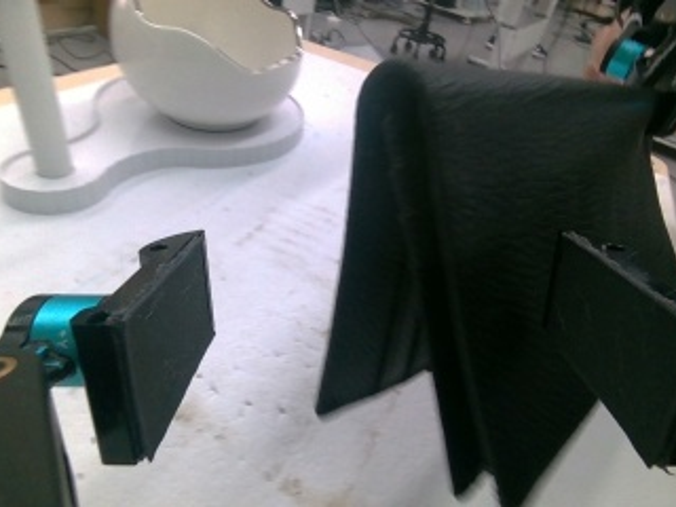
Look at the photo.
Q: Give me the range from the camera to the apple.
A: This image doesn't seem to have an apple in it.
